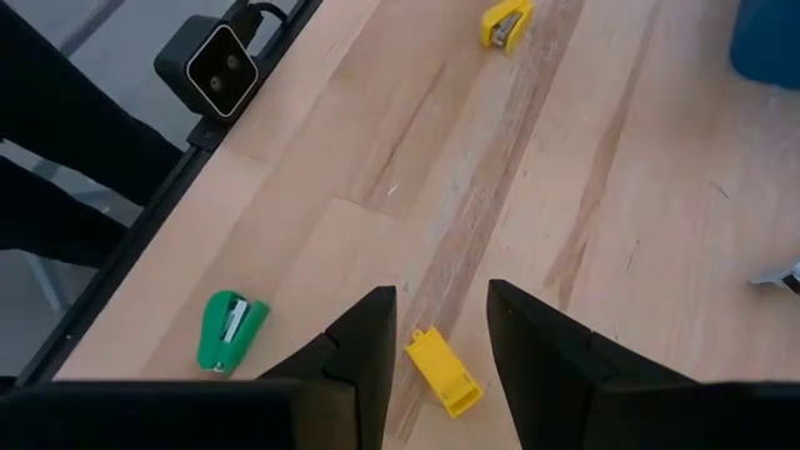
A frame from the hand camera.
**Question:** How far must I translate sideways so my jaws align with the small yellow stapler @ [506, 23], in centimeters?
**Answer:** 5.8 centimeters to the right, approximately.

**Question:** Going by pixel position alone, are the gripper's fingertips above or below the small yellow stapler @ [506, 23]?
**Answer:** The gripper's fingertips appear below the small yellow stapler @ [506, 23] in the frame.

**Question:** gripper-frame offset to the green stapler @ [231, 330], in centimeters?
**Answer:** Move 9.5 centimeters to the left, 6.2 centimeters down and 7.2 centimeters forward.

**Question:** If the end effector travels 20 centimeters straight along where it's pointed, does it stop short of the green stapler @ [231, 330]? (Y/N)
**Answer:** N

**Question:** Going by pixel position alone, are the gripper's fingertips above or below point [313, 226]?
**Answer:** The gripper's fingertips appear below point [313, 226] in the image.

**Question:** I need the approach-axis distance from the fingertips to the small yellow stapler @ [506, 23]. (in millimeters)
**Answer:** 197 millimeters ahead.

